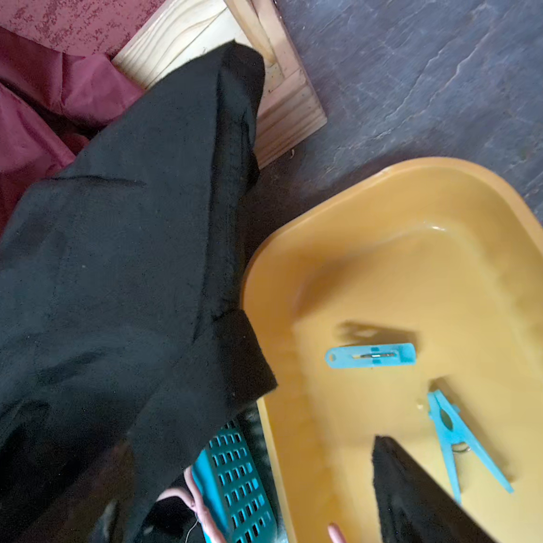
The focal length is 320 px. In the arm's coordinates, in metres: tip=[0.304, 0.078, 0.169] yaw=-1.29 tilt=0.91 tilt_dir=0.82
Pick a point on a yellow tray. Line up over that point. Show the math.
Yellow tray: pixel (536, 303)
Going straight down, the gripper lands at: (373, 413)
Offset right in the picture ~ 0.092 m
Offset up in the picture ~ 0.057 m
Picture right, in the arm's axes = (cos(yaw), sin(yaw)) = (cos(-1.29), sin(-1.29)) = (0.277, -0.961)
Picture up, in the arm's axes = (-sin(yaw), cos(yaw)) = (0.961, 0.277)
Move = offset right * picture right + offset up * picture up = 0.092 * (0.277, -0.961) + 0.057 * (0.961, 0.277) = (0.080, -0.073) m
New position = tip + move = (0.304, 0.078) + (0.080, -0.073) = (0.384, 0.005) m
Distance to move = sqrt(0.080**2 + (-0.073)**2) = 0.108 m
Already lined up (within 0.02 m)? 0.108 >= 0.02, so no
